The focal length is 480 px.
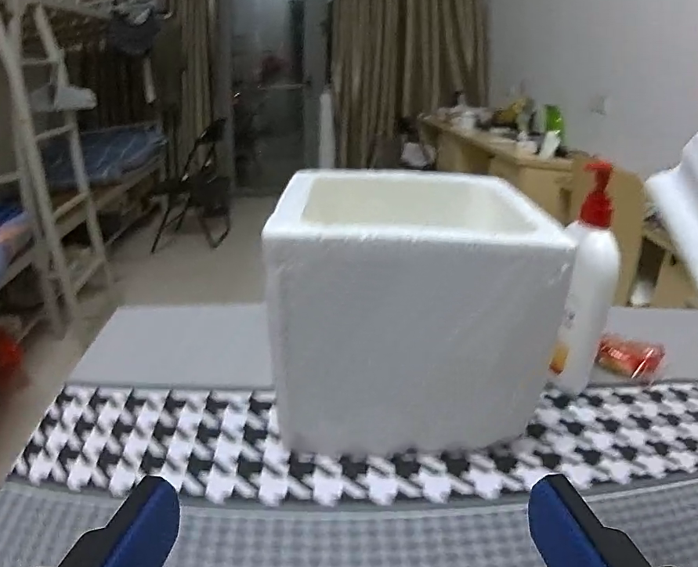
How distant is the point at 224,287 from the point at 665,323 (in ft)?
6.89

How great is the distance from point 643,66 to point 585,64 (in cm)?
51.0

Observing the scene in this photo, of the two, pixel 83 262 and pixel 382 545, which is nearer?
pixel 382 545

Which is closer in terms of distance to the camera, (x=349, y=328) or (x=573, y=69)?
(x=349, y=328)

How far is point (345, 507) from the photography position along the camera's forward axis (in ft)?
0.91

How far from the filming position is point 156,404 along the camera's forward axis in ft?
1.20

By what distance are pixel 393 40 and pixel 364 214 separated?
3.49 metres

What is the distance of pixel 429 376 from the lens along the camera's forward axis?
290mm

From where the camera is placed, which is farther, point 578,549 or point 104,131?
point 104,131

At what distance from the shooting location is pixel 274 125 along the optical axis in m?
3.78

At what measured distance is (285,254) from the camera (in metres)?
0.26

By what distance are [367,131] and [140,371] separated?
348.3cm

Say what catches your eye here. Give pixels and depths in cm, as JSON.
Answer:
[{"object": "white foam box", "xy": [412, 310], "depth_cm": 27.0}]

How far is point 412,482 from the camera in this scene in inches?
11.72

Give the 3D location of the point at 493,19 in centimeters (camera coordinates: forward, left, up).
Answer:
(320.7, -108.9, 206.9)

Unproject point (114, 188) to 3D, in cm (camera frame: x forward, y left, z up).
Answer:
(257.3, 136.6, 59.3)

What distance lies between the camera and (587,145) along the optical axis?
7.118ft

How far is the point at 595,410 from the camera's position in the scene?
1.201 feet
